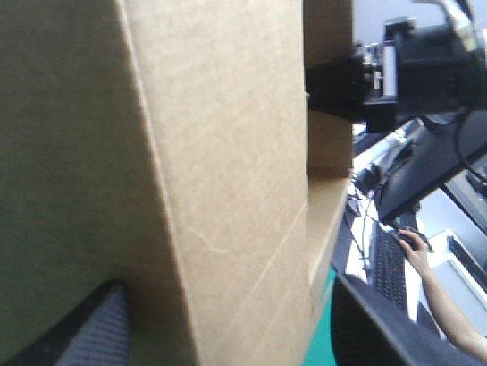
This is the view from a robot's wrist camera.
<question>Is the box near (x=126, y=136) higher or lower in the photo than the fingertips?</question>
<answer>higher</answer>
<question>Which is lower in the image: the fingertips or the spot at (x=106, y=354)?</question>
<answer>the spot at (x=106, y=354)</answer>
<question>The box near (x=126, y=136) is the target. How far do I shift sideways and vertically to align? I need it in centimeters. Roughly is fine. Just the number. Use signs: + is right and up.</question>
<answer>(-2, 5)</answer>
